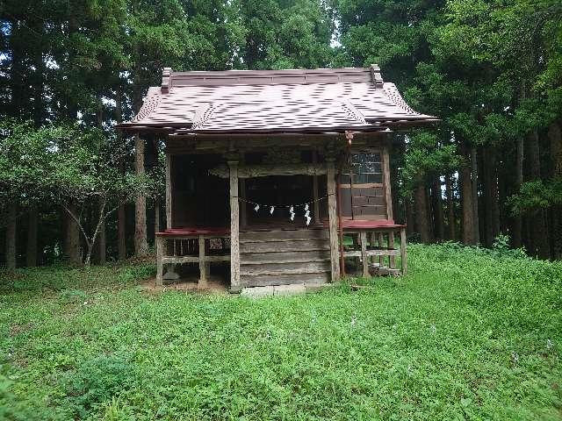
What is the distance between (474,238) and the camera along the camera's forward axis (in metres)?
17.3

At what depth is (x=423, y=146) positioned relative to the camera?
56.1 feet

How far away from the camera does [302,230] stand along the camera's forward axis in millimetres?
10562

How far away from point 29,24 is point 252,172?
10.6 metres

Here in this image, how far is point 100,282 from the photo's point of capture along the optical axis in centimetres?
1134

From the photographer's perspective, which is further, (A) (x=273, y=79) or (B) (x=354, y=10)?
(B) (x=354, y=10)

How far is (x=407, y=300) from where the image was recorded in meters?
7.64

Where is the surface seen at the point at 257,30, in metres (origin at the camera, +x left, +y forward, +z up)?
(1.28, 21.56, 9.91)

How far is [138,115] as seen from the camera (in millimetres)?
11711

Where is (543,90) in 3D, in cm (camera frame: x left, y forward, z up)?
(-945, 1410, 430)

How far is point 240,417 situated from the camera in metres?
4.00

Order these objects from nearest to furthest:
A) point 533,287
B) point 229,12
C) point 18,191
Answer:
point 533,287, point 18,191, point 229,12

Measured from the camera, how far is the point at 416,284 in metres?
9.09

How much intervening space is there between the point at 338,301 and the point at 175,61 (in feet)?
45.6

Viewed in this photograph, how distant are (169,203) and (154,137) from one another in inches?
91.7

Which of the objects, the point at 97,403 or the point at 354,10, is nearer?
the point at 97,403

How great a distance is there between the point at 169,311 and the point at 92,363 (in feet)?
7.91

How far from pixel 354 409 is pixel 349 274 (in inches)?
273

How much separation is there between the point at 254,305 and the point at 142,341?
2328 mm

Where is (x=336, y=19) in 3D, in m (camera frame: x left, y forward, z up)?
(-3.58, 25.23, 12.27)

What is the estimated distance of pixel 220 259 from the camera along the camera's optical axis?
998 cm

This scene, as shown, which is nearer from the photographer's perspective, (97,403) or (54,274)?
(97,403)

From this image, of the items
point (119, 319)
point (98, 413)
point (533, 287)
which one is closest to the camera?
point (98, 413)
